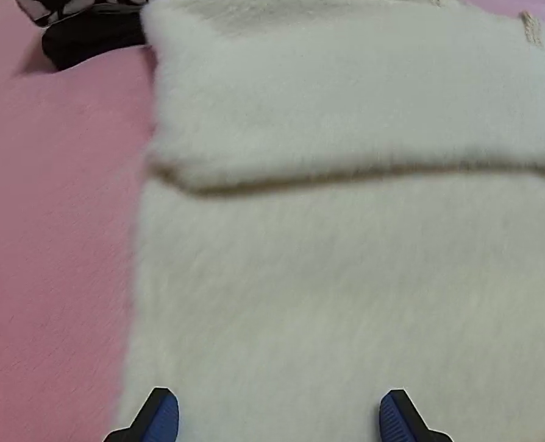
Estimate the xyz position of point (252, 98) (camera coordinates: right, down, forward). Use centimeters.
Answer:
(-0.9, -5.5, 16.1)

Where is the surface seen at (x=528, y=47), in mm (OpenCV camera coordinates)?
(217, -166, 247)

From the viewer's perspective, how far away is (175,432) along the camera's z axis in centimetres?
10.0

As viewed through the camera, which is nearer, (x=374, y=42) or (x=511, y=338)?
(x=511, y=338)

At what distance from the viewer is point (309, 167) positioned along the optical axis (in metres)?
0.14

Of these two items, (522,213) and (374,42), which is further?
(374,42)

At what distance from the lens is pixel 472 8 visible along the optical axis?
0.28 meters

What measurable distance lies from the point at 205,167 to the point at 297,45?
0.325ft

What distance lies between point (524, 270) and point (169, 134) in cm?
15.0

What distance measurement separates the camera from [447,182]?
0.14m

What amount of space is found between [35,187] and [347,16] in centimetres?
20.7

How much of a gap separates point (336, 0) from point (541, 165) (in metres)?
0.17

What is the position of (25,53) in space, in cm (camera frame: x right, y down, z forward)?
(-22.6, -17.3, 27.3)

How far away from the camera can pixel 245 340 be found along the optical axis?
116 mm

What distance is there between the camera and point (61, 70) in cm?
25.6

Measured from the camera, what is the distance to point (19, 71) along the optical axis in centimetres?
24.9

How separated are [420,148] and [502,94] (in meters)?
0.09

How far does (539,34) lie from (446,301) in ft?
1.15

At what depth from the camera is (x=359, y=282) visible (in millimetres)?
122

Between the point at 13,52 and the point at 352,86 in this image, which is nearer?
the point at 352,86

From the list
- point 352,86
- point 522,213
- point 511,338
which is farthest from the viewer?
point 352,86

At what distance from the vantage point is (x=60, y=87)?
0.22 meters

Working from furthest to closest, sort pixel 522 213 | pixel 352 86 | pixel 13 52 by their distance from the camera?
pixel 13 52
pixel 352 86
pixel 522 213
